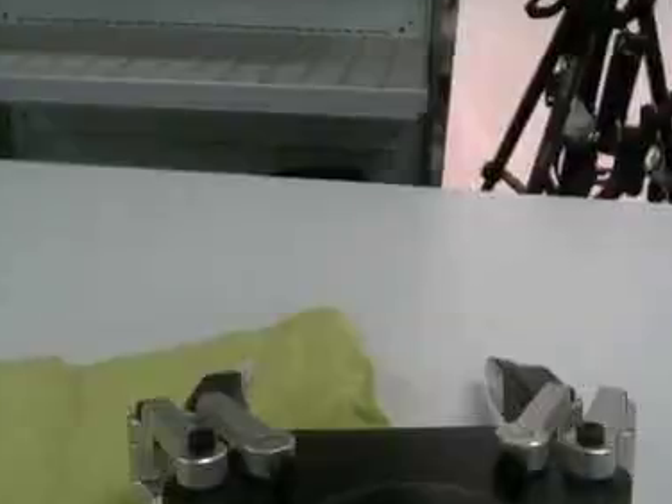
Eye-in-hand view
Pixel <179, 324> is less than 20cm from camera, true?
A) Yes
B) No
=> B
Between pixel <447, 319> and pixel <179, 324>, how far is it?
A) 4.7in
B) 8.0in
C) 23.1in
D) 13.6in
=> A
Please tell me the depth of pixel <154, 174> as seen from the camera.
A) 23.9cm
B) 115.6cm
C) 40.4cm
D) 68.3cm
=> C
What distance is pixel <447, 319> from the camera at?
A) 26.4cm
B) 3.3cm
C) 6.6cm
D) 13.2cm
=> A
